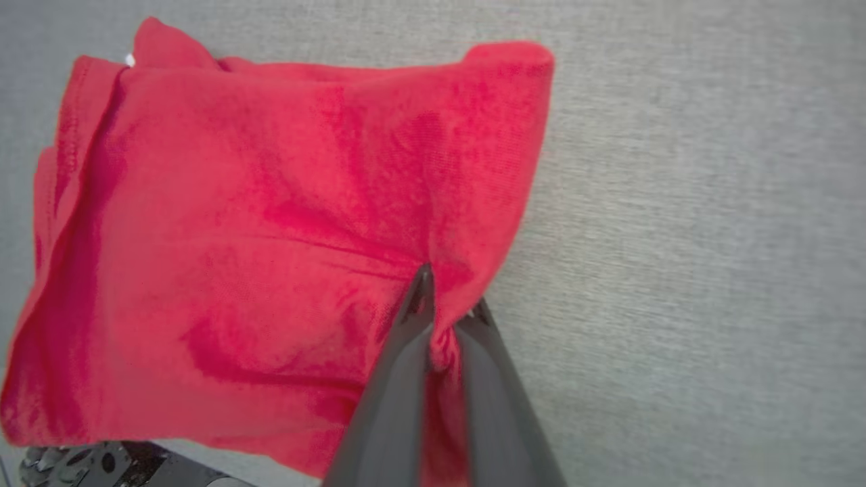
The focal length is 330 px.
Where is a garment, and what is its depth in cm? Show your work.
Location: (270, 224)
Edge pixels: (252, 453), (294, 64)
Size in pixels = sqrt((294 - 252)**2 + (453 - 64)**2) = 391 px
Actual size ~ 16.8 cm
Distance = focal length * actual size / size in pixels = 330 * 16.8 / 391 = 14.2 cm
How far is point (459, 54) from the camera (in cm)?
13.5
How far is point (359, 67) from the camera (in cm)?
14.2
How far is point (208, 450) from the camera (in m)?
0.14
